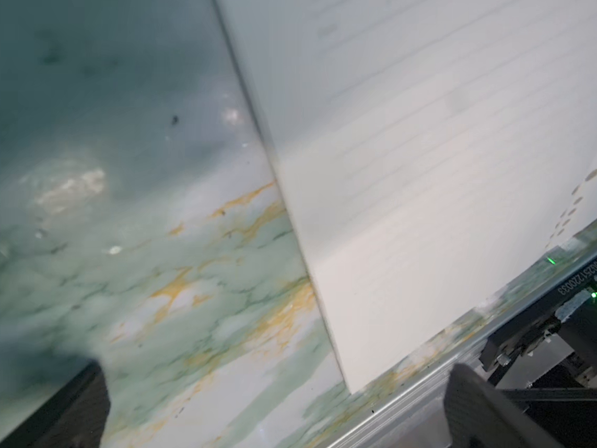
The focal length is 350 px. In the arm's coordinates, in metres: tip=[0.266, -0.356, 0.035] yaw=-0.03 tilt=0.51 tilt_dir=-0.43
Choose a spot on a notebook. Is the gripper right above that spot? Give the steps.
Notebook: at (490, 52)
Spot straight below the gripper: (238, 323)
Gap right in the picture ≈ 0.070 m
Gap up in the picture ≈ 0.069 m
Picture right, in the arm's axes = (cos(yaw), sin(yaw)) = (cos(-0.03), sin(-0.03)) = (1.000, -0.030)
Picture up, in the arm's axes = (-sin(yaw), cos(yaw)) = (0.030, 1.000)
Move = gap right × picture right + gap up × picture up = 0.070 × (1.000, -0.030) + 0.069 × (0.030, 1.000) = (0.072, 0.067) m
New position = tip + move = (0.266, -0.356) + (0.072, 0.067) = (0.338, -0.289) m
Length of the move = √(0.072² + 0.067²) = 0.098 m
Lined up (within 0.02 m)? 0.098 ≥ 0.02, so no
